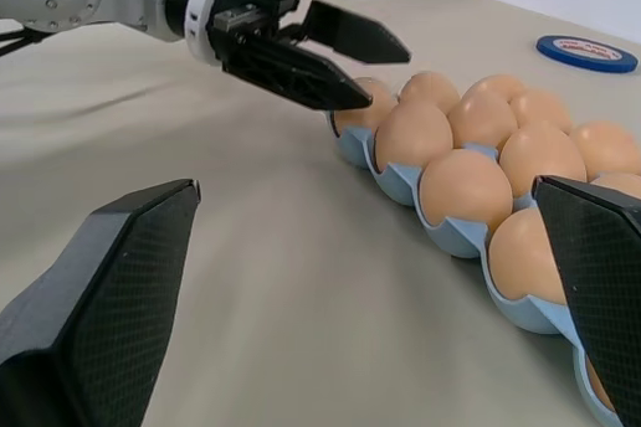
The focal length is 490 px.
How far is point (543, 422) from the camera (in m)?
0.164
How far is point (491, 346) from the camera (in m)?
0.192
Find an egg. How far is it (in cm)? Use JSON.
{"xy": [463, 184], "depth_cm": 22.7}
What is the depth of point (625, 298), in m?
0.072
